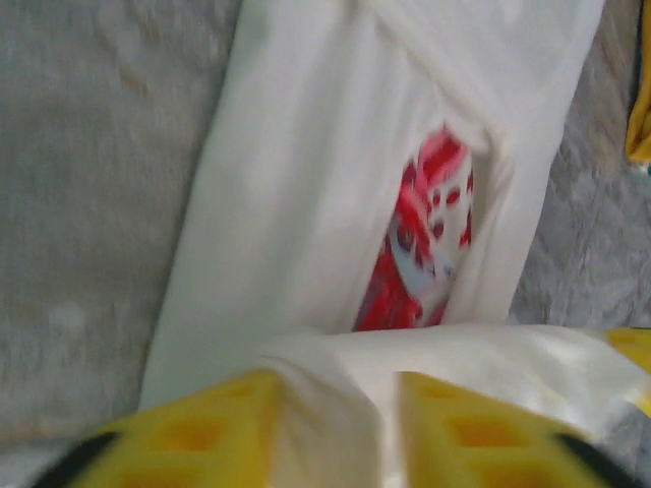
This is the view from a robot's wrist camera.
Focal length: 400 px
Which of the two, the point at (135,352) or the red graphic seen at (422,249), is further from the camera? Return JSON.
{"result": "red graphic seen at (422,249)"}
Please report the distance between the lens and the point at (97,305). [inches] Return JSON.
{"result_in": 5.3}
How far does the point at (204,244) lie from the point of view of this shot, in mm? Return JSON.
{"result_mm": 156}
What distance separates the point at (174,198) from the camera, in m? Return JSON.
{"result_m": 0.147}
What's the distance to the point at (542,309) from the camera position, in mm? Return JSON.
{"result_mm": 345}
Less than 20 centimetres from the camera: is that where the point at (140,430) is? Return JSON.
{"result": true}
